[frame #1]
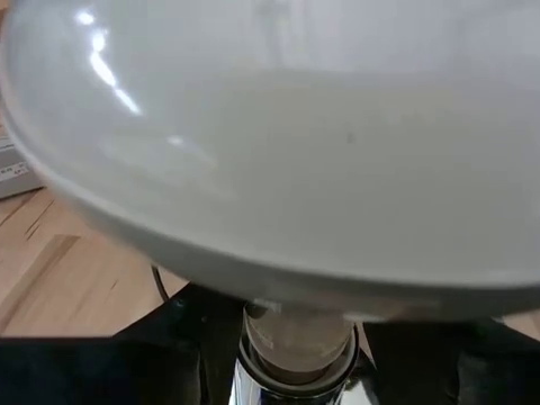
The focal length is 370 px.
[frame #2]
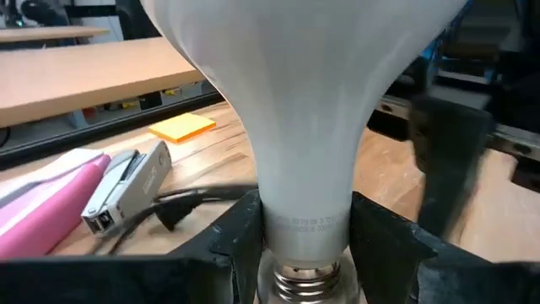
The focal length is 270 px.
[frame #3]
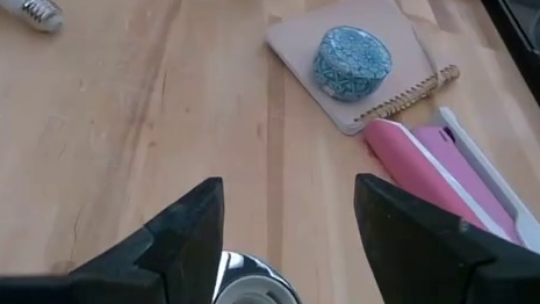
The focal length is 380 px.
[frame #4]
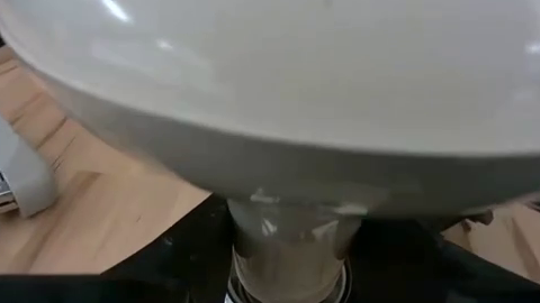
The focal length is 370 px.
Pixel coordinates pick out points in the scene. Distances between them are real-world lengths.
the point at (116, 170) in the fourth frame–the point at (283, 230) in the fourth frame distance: 19 centimetres.
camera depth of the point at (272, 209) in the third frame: 26 centimetres.
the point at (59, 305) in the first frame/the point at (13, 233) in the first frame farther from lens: The point at (13, 233) in the first frame.
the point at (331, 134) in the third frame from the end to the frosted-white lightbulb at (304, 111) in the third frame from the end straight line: 1 centimetre.
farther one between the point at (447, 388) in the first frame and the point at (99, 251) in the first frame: The point at (99, 251) in the first frame.
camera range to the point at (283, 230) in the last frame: 8 centimetres.
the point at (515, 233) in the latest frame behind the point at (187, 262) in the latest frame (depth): 15 centimetres.
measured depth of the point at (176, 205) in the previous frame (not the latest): 8 centimetres.
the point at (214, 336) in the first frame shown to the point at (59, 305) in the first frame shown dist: 17 centimetres.
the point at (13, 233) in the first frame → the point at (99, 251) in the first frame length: 7 centimetres.
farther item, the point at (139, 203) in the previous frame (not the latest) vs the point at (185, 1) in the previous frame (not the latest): The point at (185, 1) in the previous frame (not the latest).
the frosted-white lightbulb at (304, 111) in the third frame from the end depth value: 7 centimetres.
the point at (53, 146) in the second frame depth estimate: 35 centimetres.
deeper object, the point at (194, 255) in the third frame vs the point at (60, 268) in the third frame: The point at (60, 268) in the third frame.
